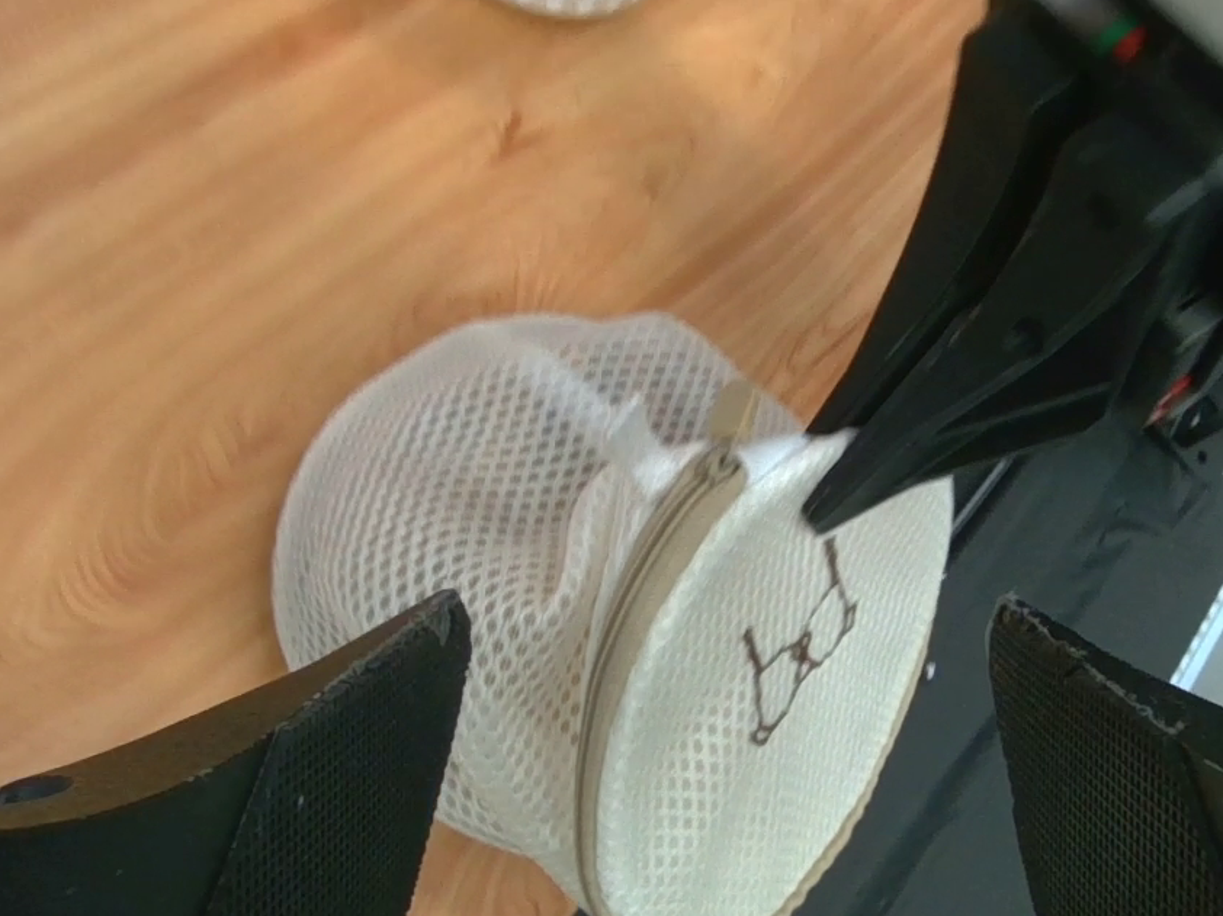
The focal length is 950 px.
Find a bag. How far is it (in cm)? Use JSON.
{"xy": [565, 473], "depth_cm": 22.9}
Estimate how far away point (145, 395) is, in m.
0.271
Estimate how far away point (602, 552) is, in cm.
21.2
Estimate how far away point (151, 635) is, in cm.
26.2
